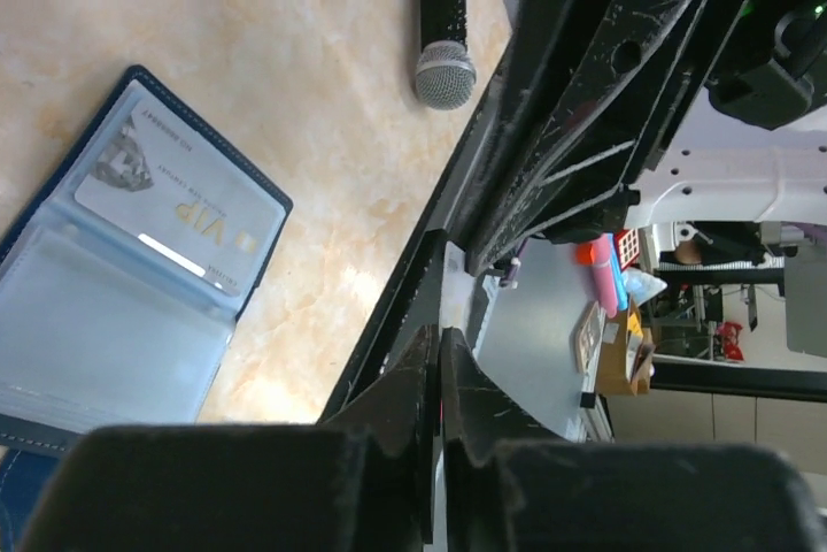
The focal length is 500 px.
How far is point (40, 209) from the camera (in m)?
0.182
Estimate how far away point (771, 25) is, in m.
0.224
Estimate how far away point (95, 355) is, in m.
0.196
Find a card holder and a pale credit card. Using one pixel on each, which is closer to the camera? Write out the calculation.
Card holder: pixel (89, 324), depth ≈ 19.4 cm
Pale credit card: pixel (162, 186), depth ≈ 21.9 cm
Depths: 19.4 < 21.9
Closer: card holder
